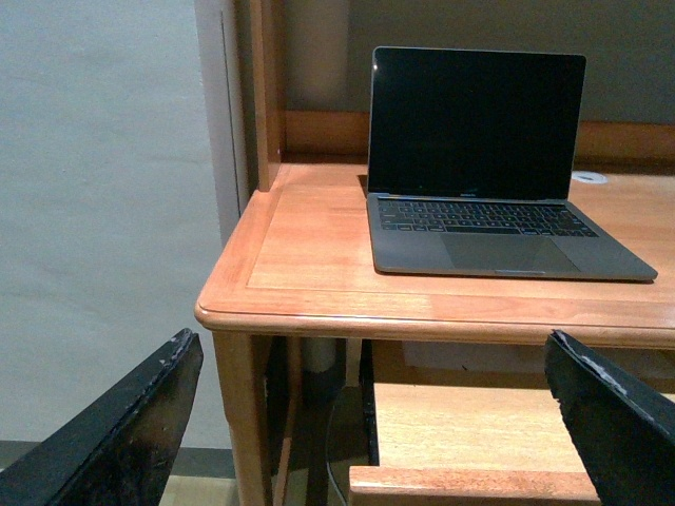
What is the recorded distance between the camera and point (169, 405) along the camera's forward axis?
8.4 centimetres

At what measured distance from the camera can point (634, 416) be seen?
7.3 cm

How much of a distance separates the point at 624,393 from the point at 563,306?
1.145ft

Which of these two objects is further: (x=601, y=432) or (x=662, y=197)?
(x=662, y=197)

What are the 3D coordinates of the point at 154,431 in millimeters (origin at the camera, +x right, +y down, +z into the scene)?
(-35, 33, 79)

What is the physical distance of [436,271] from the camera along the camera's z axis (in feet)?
1.398

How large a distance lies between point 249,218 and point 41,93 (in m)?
0.329

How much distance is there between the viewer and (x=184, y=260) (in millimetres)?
683

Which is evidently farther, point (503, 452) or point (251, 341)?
point (251, 341)

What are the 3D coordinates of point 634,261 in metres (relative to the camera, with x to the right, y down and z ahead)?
(0.318, 0.003, 0.446)

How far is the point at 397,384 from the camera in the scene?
38.3 centimetres

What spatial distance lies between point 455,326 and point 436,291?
0.175 ft

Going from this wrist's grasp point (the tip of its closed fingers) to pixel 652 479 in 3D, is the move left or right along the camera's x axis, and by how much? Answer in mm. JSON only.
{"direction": "right", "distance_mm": 44}

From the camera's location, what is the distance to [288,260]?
17.77 inches

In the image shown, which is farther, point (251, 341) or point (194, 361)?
point (251, 341)

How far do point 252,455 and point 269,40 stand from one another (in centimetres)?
55.2

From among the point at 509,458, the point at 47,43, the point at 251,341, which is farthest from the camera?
the point at 47,43

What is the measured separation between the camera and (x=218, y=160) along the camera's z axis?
24.19 inches

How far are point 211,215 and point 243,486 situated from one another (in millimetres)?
380

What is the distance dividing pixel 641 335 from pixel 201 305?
38.6cm

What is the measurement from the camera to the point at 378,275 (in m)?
0.428

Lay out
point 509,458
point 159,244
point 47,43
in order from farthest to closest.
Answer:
point 159,244 → point 47,43 → point 509,458

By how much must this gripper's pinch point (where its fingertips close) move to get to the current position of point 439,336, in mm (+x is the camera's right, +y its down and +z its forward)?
(79, 45, 259)

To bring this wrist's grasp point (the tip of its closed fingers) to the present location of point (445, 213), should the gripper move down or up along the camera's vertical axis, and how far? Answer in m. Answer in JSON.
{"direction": "up", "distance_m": 0.081}

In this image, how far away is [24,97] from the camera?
55.9 cm

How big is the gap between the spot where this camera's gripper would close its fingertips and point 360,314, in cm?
27.2

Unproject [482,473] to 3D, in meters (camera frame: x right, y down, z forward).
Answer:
(0.096, 0.142, 0.277)
